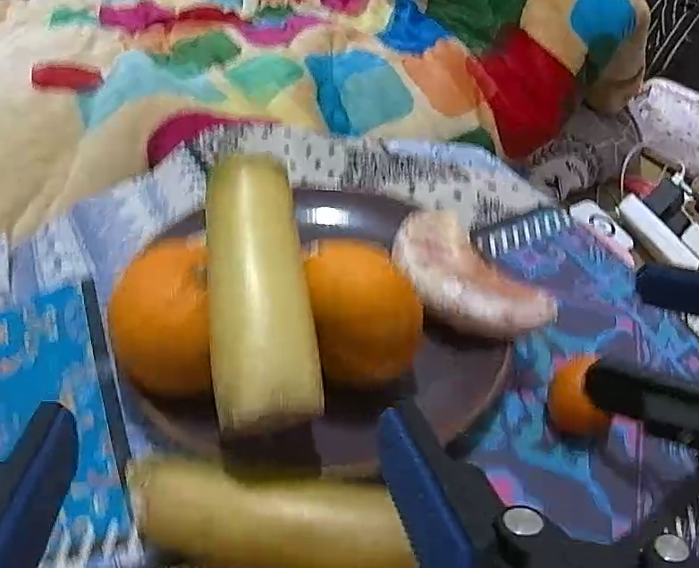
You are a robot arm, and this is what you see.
- Is it the spot at (551, 149) or the spot at (178, 410) that's closer to the camera?
- The spot at (178, 410)
- Please compare the spot at (334, 424) and the spot at (261, 90) and say which is nearer to the camera.
- The spot at (334, 424)
- Find the depth of the spot at (347, 529). No need to be exact.
- Approximately 169 millimeters
- Which has more distance from the camera: the spot at (200, 153) or the spot at (366, 517)?
- The spot at (200, 153)
